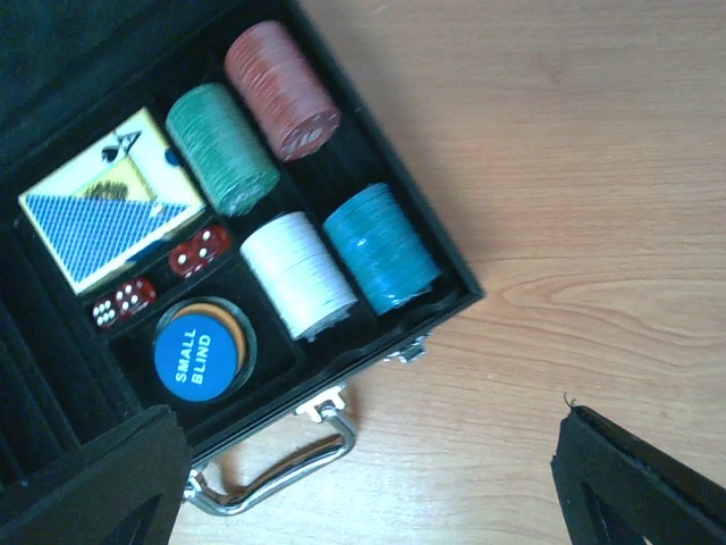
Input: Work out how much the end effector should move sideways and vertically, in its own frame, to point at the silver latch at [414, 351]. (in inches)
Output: Right by 0.9 in, down by 2.4 in.
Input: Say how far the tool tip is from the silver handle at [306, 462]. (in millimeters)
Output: About 181 mm.
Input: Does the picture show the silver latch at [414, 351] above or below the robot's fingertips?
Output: Above.
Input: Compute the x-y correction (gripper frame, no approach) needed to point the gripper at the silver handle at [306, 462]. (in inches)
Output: Left by 1.4 in, down by 5.4 in.
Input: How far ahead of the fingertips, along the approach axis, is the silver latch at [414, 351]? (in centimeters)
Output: About 11.4 cm.
